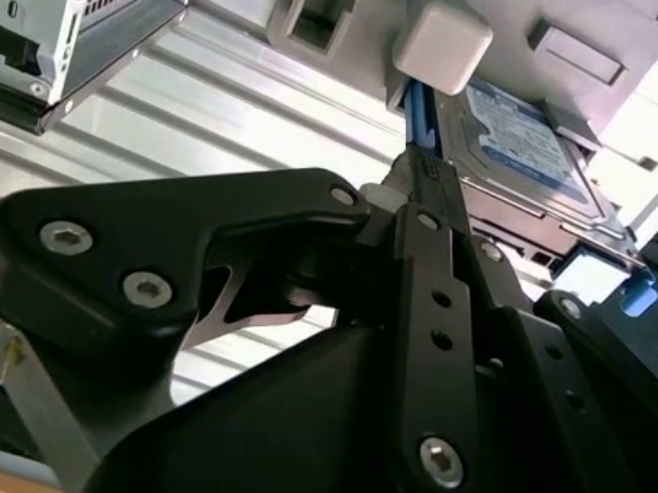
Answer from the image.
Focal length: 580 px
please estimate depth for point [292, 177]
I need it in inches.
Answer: ~4.6 inches.
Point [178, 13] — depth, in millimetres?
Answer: ~324 millimetres.
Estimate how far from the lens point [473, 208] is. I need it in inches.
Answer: ~8.9 inches.
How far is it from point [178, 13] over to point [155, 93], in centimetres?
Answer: ~6.6 centimetres.
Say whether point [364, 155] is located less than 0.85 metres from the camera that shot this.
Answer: Yes.
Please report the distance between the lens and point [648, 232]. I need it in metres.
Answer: ~0.402 metres.
